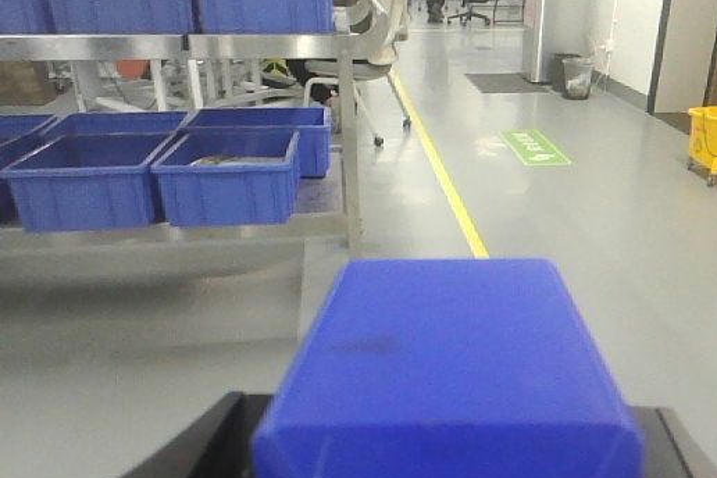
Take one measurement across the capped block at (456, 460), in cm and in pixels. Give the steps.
Real size ≈ 4.3 cm
Opposite edges: (254, 460), (642, 460)
Size in pixels = 642 - 254 = 388 px
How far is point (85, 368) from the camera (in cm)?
193.5
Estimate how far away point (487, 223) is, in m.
2.93
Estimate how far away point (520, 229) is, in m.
2.87
